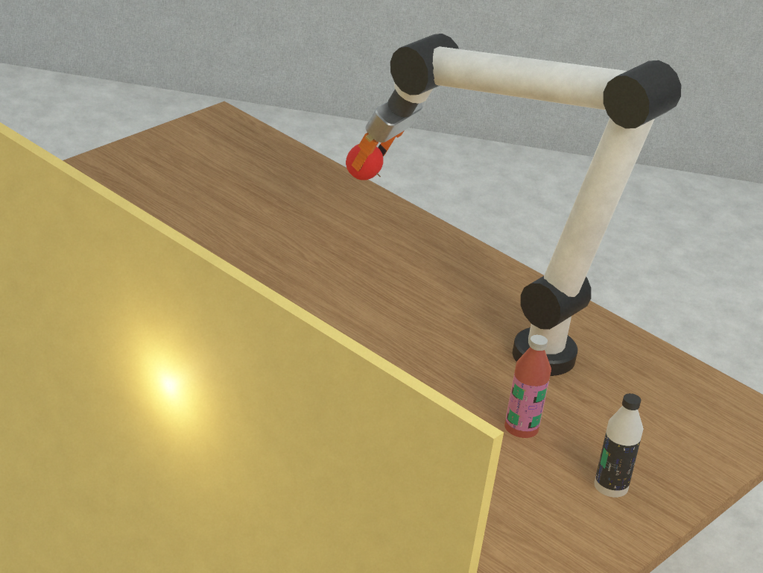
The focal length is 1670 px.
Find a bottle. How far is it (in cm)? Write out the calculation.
Position in the image: (528, 390)
Opposite edges: (513, 382), (546, 389)
Size in the image = √((546 − 513)² + (389 − 382)²) = 34 px
Physical size ≈ 6.0 cm
Distance from the camera = focal length × physical size / size in the image = 1670 × 6.0 / 34 = 294.7 cm
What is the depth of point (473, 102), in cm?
525.1
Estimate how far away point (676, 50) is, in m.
5.077
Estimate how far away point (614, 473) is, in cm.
285.2
